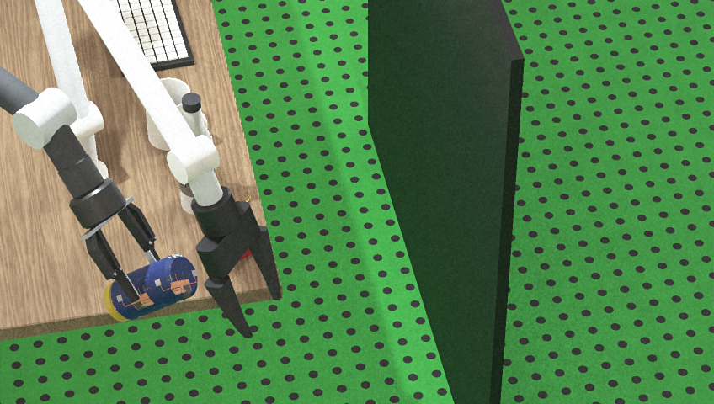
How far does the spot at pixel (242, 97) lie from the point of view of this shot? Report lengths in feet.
15.3
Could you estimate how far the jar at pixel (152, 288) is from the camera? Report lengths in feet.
9.4
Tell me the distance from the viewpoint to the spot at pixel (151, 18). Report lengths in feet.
12.6
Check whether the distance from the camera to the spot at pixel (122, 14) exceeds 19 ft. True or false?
False.
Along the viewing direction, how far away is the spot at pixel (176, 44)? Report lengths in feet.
12.4
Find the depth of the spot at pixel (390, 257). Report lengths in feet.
14.1
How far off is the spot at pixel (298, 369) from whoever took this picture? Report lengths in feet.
13.4
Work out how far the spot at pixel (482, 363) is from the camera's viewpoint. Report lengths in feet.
12.1
